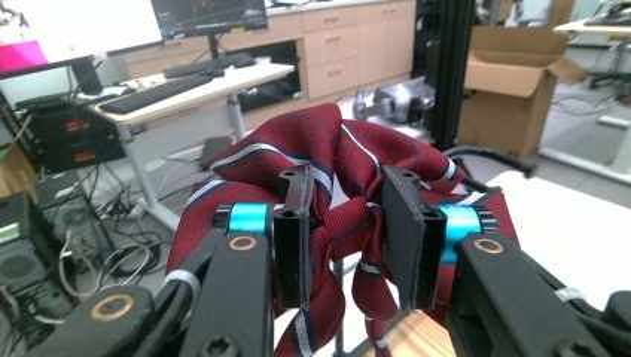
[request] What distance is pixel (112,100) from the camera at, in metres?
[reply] 1.17 metres.
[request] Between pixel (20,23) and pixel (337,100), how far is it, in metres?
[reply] 2.32 metres.
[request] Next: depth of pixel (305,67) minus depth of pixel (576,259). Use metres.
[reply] 2.33 metres.
